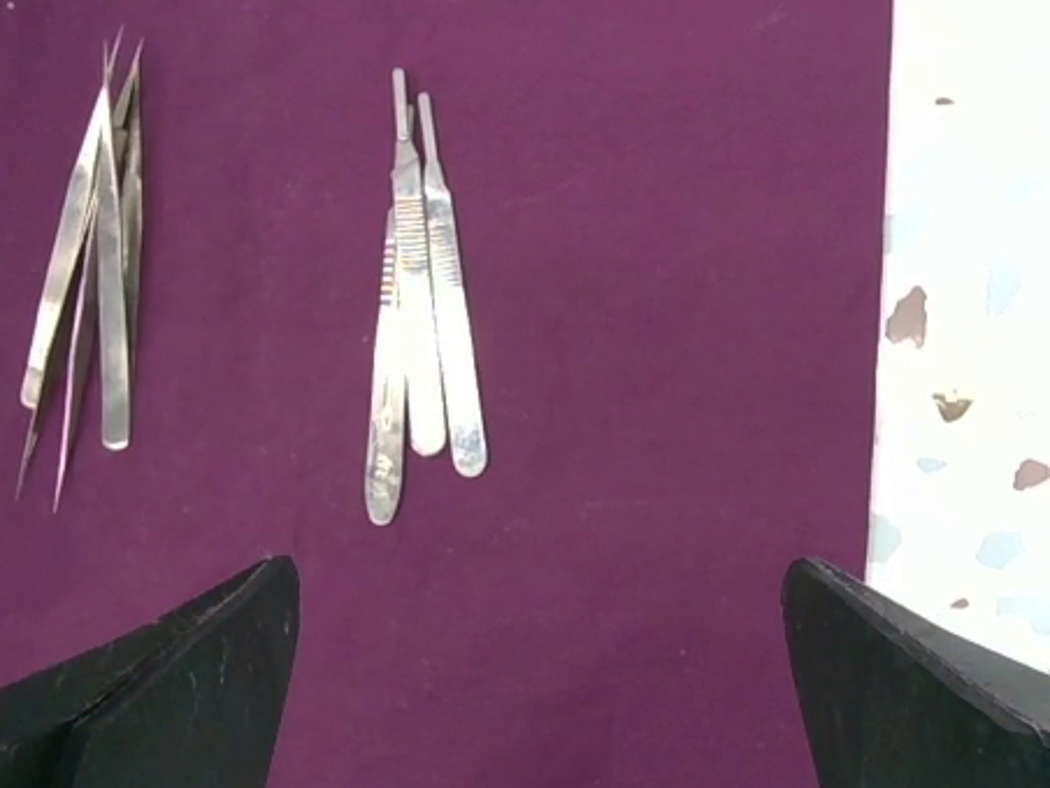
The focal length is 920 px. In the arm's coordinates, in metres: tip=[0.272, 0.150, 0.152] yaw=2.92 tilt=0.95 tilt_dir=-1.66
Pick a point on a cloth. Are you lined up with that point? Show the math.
Cloth: pixel (542, 679)
Going straight down, the gripper lands at: (623, 558)
Gap right in the picture ≈ -0.026 m
Gap up in the picture ≈ -0.039 m
Picture right, in the arm's axes = (cos(yaw), sin(yaw)) = (cos(2.92), sin(2.92)) = (-0.976, 0.220)
Picture up, in the arm's axes = (-sin(yaw), cos(yaw)) = (-0.220, -0.976)
Move = gap right × picture right + gap up × picture up = -0.026 × (-0.976, 0.220) + (-0.039) × (-0.220, -0.976) = (0.034, 0.032) m
Target = tip + move = (0.272, 0.150) + (0.034, 0.032) = (0.306, 0.182) m
Length of the move = √(0.034² + 0.032²) = 0.047 m
Lined up (within 0.02 m)? 0.047 ≥ 0.02, so no
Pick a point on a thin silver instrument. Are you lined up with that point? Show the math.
Thin silver instrument: pixel (449, 301)
Going straight down, the gripper lands at: (623, 558)
Gap right in the picture ≈ -0.055 m
Gap up in the picture ≈ 0.081 m
Picture right, in the arm's axes = (cos(yaw), sin(yaw)) = (cos(2.92), sin(2.92)) = (-0.976, 0.220)
Picture up, in the arm's axes = (-sin(yaw), cos(yaw)) = (-0.220, -0.976)
Move = gap right × picture right + gap up × picture up = -0.055 × (-0.976, 0.220) + 0.081 × (-0.220, -0.976) = (0.036, -0.091) m
Target = tip + move = (0.272, 0.150) + (0.036, -0.091) = (0.308, 0.059) m
Length of the move = √(0.036² + (-0.091)²) = 0.098 m
Lined up (within 0.02 m)? 0.098 ≥ 0.02, so no
